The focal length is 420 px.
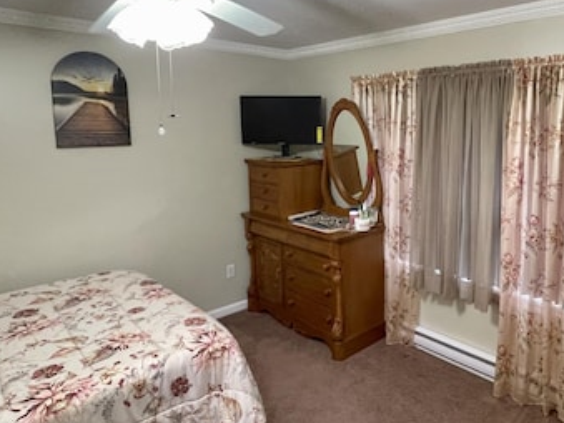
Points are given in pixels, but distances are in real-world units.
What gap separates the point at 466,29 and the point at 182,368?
7.89 ft

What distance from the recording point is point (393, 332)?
3093 mm

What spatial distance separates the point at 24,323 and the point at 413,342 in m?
2.33

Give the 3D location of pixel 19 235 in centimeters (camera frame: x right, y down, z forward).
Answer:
(-156, 12, 310)

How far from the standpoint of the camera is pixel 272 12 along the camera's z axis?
2494 mm

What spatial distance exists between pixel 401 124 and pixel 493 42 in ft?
2.69

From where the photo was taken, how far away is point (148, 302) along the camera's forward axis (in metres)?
2.61

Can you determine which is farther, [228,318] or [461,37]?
[228,318]

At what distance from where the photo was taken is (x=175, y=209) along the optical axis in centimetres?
359

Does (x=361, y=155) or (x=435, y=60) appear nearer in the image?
(x=435, y=60)

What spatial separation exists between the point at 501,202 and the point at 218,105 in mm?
2394

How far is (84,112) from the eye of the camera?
3.15 meters

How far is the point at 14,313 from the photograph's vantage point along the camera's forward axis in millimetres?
2669

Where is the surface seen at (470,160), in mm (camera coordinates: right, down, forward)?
(1199, -322, 2419)

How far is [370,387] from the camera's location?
2669mm

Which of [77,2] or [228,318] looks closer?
[77,2]

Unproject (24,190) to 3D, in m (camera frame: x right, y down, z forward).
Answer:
(-1.53, -0.16, 3.07)

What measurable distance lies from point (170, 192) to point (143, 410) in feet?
6.21

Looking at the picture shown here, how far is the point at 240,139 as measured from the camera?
377 cm

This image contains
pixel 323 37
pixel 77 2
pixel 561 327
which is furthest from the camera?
pixel 323 37

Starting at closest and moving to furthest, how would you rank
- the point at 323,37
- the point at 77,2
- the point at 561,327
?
1. the point at 561,327
2. the point at 77,2
3. the point at 323,37

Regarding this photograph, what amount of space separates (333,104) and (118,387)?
2.42 meters

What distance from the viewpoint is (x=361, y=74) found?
10.2 feet
